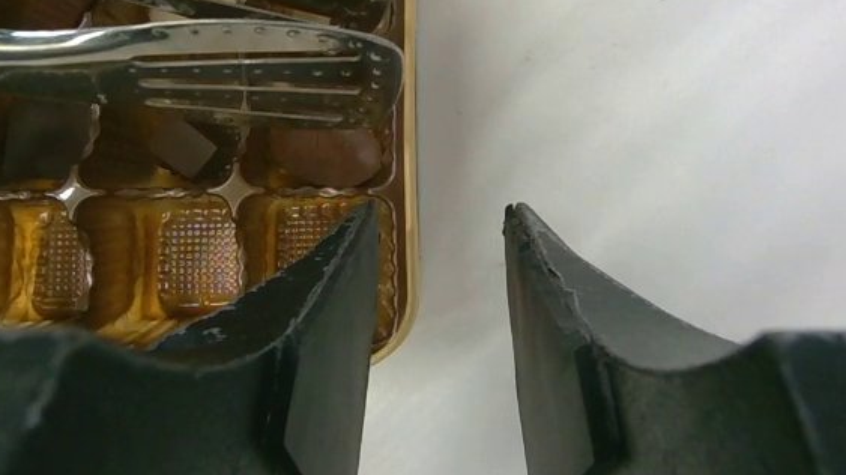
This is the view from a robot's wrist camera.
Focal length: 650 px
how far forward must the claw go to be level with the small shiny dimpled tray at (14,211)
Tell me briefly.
Something like 2.5 centimeters.
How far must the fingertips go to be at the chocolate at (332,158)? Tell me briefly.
Around 5.5 centimeters, I'd say.
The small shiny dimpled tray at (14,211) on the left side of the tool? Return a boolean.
True
